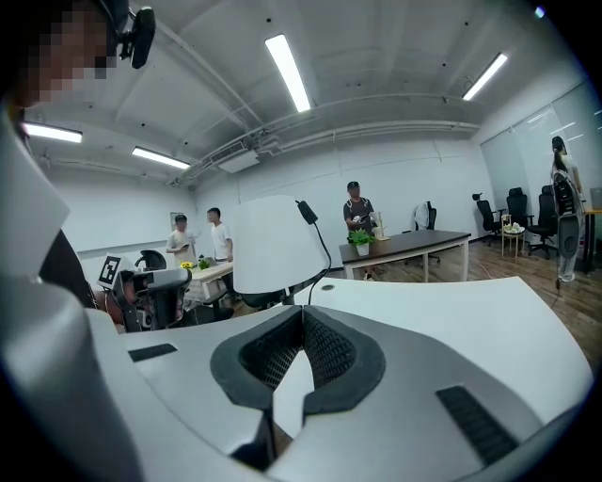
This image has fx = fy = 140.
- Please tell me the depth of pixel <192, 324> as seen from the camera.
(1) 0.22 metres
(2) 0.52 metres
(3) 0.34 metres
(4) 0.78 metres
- (4) 0.78 metres
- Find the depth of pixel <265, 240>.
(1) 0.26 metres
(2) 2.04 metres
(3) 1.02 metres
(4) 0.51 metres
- (1) 0.26 metres
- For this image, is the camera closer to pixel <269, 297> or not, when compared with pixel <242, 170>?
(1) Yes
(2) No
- (1) Yes
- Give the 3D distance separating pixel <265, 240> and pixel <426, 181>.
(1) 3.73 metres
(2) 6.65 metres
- (1) 3.73 metres
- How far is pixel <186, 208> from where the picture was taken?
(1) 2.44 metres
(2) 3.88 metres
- (2) 3.88 metres
